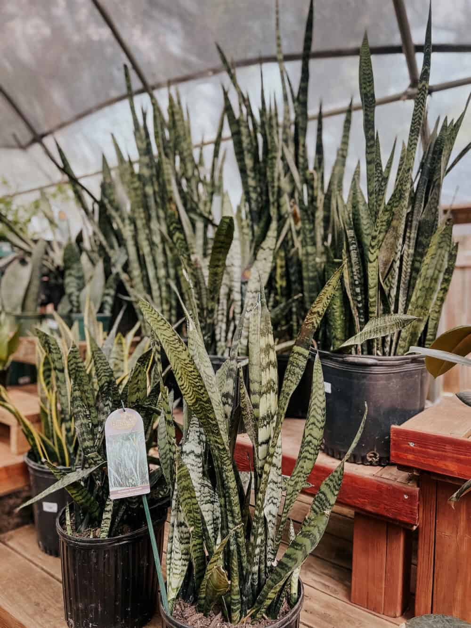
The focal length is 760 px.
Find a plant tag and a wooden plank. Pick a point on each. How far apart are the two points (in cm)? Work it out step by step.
Plant tag: at (126, 454), depth ≈ 127.7 cm
Wooden plank: at (353, 483), depth ≈ 149.0 cm
Gap in the image plane ≈ 42.4 cm
Depth gap = 149.0 - 127.7 = 21.3 cm
Distance = sqrt(gap in the image plane^2 + depth gap^2) = sqrt(42.4^2 + 21.3^2) = 47.4 cm
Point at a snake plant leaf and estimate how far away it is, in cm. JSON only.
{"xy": [284, 398], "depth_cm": 118.8}
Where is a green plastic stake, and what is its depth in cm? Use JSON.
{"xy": [156, 556], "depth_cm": 121.2}
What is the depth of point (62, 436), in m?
1.781
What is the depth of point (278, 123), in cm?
199.3
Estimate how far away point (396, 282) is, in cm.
157.8
